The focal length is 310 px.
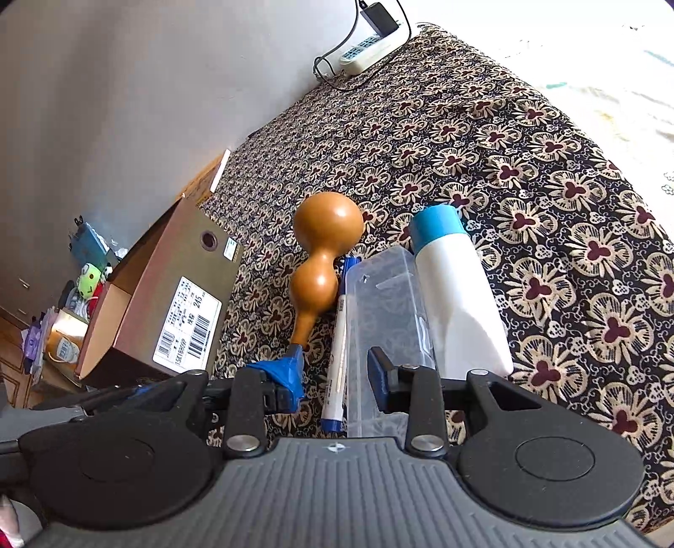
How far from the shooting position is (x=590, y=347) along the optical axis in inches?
4.79

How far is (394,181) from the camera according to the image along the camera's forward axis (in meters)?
0.285

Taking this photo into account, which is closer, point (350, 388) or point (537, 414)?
point (537, 414)

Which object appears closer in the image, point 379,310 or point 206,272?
point 379,310

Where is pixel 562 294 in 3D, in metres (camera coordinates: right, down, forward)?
(0.127, 0.011, 0.146)

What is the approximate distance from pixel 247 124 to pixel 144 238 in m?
0.432

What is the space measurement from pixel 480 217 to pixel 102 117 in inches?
36.47

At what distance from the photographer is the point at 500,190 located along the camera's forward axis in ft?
0.669

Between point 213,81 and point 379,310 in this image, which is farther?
point 213,81

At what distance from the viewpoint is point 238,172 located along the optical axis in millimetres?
606

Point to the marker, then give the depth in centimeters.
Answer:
(339, 337), 21.8 centimeters

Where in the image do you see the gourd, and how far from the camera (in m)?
(322, 257), 0.243 m

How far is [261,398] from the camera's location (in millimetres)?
74

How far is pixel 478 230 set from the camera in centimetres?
20.2

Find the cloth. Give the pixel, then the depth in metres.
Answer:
[547,177], 0.182 metres

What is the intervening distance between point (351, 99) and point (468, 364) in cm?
46.3

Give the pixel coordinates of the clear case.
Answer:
[389, 312]

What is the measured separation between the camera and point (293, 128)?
0.541m

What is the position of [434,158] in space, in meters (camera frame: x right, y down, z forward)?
(0.087, -0.106, 0.263)

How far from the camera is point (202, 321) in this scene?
0.314 meters

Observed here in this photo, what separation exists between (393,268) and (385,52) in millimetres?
490
